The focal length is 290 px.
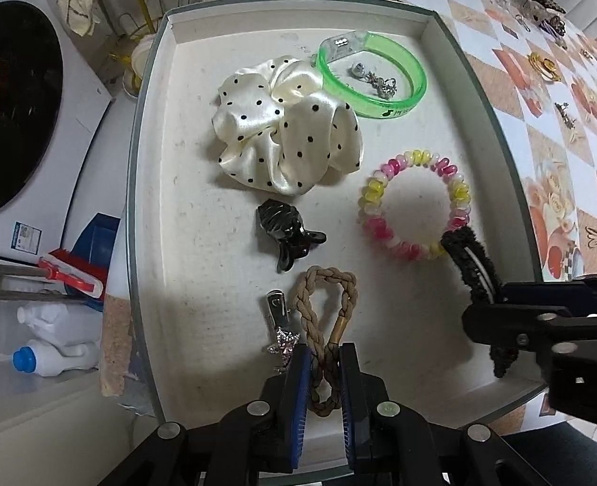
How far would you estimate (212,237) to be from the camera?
0.493 ft

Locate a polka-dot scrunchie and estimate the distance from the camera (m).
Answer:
[285,129], 0.118 m

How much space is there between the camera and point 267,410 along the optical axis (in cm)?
7.4

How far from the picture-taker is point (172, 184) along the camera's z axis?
156 millimetres

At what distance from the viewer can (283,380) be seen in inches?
3.71

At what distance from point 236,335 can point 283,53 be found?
188mm

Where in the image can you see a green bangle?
(372, 74)

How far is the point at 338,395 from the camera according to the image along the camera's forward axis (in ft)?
0.385

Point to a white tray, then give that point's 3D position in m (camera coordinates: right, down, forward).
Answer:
[166,200], at (-0.075, -0.026, 0.154)

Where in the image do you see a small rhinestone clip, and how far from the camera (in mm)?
(280, 328), 136 mm

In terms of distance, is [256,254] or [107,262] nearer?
[256,254]

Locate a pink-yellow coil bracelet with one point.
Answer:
[415,205]

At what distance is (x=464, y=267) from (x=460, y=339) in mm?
52

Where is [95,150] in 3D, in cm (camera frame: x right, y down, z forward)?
(-67.0, -32.1, 75.8)

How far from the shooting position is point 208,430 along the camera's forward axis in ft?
0.229

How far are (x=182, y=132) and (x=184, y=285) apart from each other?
93 millimetres

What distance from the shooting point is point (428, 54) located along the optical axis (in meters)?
0.192

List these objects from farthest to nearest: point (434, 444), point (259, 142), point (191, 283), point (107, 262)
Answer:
1. point (107, 262)
2. point (191, 283)
3. point (259, 142)
4. point (434, 444)

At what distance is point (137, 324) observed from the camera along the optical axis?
0.363 feet

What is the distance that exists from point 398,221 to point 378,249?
0.021 metres

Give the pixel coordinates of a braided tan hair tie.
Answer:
[327, 314]

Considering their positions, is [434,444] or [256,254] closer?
[434,444]

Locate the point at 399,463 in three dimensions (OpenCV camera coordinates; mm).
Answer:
(23, 51, 51)
